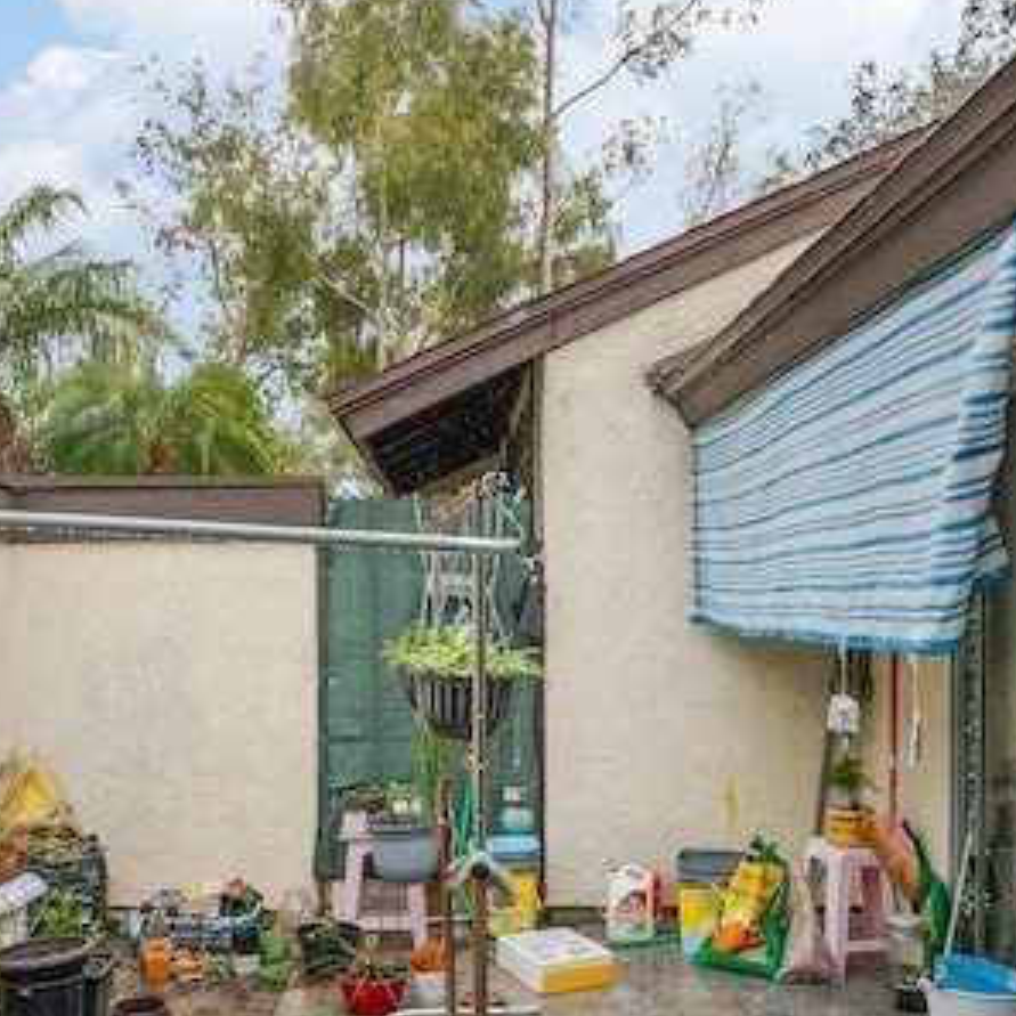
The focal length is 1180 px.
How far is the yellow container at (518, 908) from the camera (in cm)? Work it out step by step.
Endpoints: (508, 870), (508, 934)
Real size ≈ 31.4 cm
Apparent size = 934 - 870 = 64 px
Distance = focal length · real size / apparent size = 1180 · 31.4 / 64 = 578.9 cm
